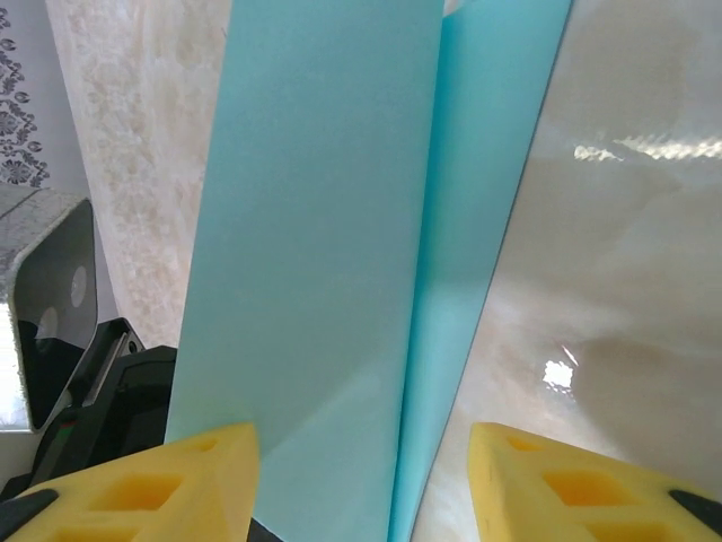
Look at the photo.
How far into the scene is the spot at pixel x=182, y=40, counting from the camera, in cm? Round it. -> 21 centimeters
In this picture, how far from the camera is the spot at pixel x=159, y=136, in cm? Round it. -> 28 centimeters
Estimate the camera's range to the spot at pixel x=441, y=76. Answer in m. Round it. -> 0.10 meters
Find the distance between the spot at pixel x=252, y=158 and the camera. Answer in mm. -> 82 millimeters
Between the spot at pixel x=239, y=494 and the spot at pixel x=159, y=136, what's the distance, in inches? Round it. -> 10 inches
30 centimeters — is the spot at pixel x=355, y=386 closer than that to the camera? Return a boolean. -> true
